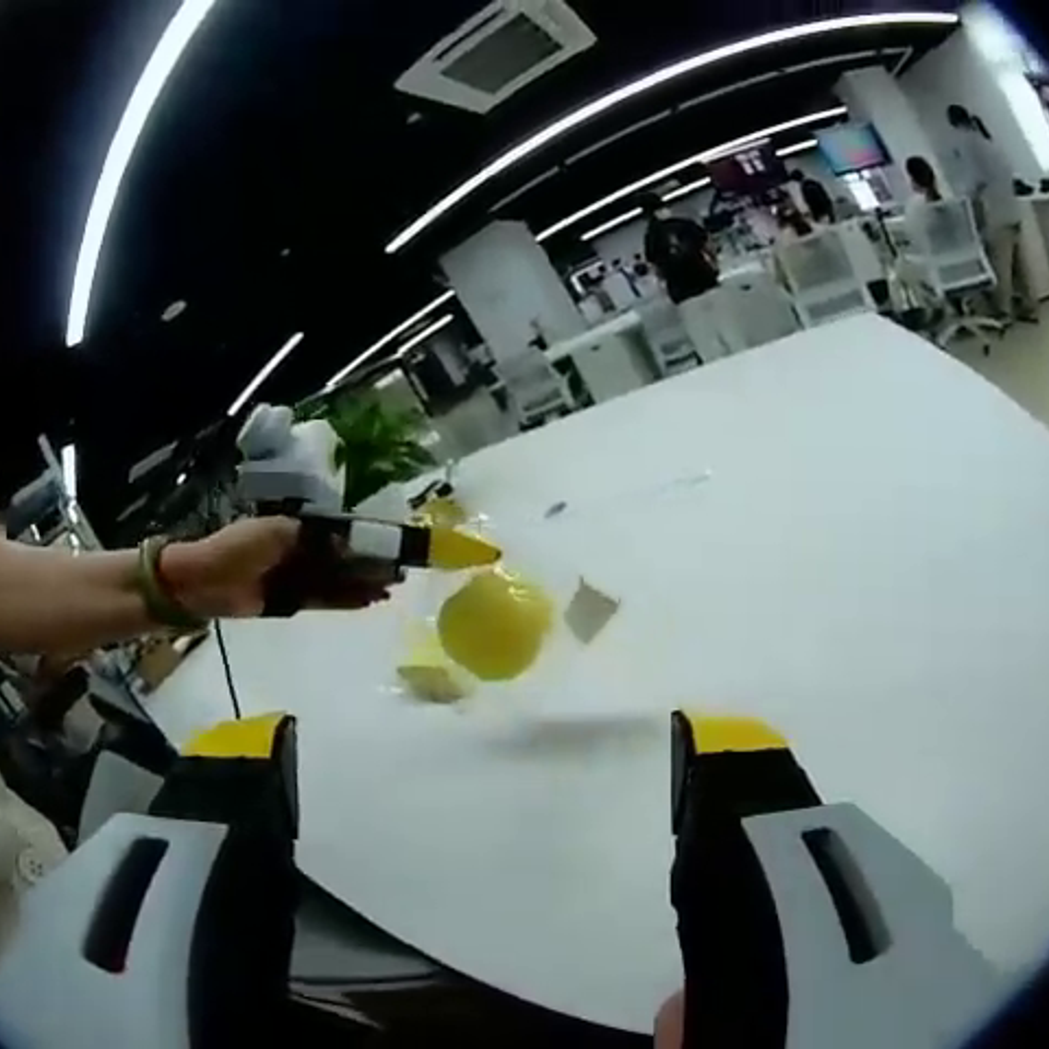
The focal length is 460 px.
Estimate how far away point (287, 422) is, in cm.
29.9
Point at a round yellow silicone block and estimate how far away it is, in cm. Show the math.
Location: (492, 623)
Edges: (444, 601), (537, 648)
Size in the image = sqrt((537 - 444)^2 + (648 - 601)^2) = 104 px
Real size: about 7.3 cm
Distance = focal length * real size / size in the image = 460 * 7.3 / 104 = 32.3 cm
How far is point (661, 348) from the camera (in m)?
2.966
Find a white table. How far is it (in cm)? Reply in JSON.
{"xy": [873, 569], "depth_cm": 26.7}
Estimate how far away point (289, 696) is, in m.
0.629
